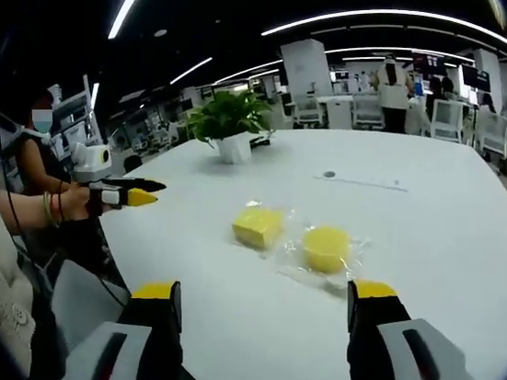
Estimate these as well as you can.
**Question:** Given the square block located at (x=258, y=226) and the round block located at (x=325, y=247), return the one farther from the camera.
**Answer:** The square block.

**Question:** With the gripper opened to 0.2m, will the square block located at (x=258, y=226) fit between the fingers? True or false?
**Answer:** True.

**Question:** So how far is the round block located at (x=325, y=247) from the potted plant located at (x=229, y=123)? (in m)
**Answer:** 0.647m.

